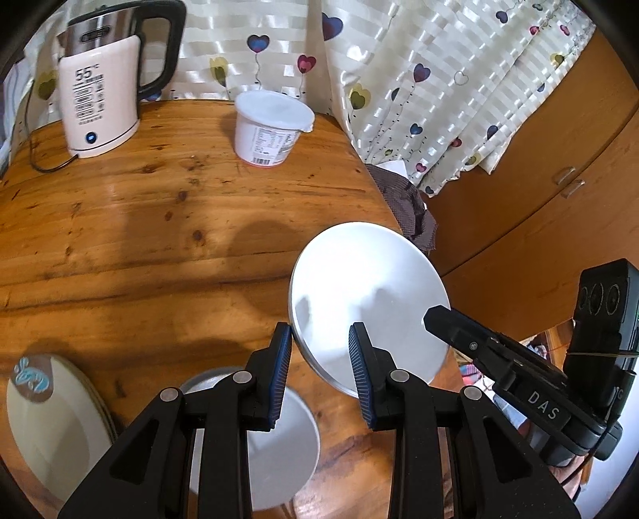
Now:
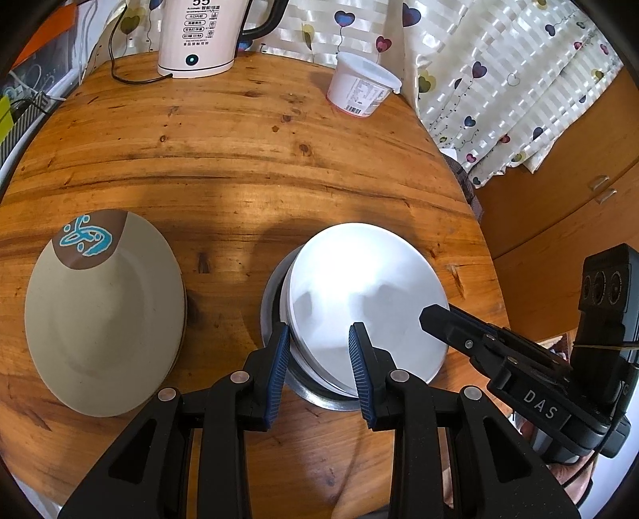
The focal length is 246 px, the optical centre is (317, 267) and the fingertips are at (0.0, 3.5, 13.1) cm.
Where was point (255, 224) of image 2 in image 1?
[153, 346]
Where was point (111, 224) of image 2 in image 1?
[44, 366]
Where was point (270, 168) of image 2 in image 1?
[161, 274]
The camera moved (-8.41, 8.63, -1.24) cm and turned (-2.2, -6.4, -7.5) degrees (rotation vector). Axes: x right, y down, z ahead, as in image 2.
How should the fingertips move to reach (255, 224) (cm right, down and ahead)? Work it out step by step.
Match in image 1: (153, 346)
Lens distortion: too large to triangulate
Estimated depth: about 21.5 cm
Right of the camera: about -5.7 cm
Down from the camera: about -3.9 cm
Offset = (right, down, depth) - fingertips = (-5.7, -3.9, 21.5) - (0.0, 3.5, 13.1) = (-5.7, -7.4, 8.4) cm
If I closed now, would that point be between the fingertips? no
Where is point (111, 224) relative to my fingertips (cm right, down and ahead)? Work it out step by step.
Match in image 1: (44, 366)
Lens distortion: too large to triangulate
Estimated depth: about 13.5 cm
Right of the camera: about -15.7 cm
Down from the camera: about -3.3 cm
Offset = (right, down, depth) - fingertips = (-15.7, -3.3, 13.5) - (0.0, 3.5, 13.1) = (-15.7, -6.8, 0.4) cm
If I closed now, would that point be between the fingertips? no
